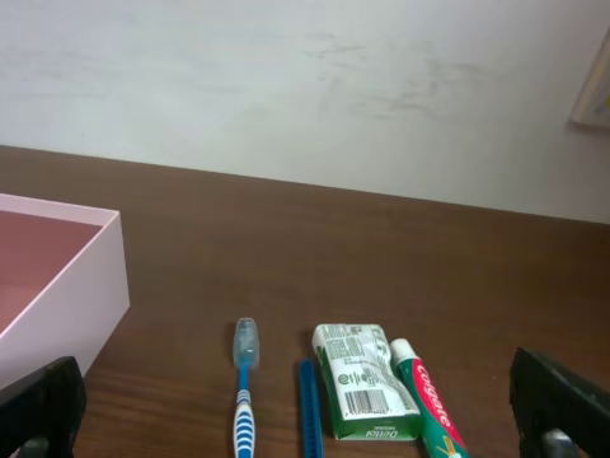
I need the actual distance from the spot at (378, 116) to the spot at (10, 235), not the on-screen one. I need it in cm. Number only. 45.2
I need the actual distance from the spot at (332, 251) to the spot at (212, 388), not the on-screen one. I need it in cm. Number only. 22.3
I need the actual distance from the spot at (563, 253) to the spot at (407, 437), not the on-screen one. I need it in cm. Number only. 39.3
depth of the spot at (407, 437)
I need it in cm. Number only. 26.6
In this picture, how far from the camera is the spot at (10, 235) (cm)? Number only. 31.8
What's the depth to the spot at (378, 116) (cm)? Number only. 57.2
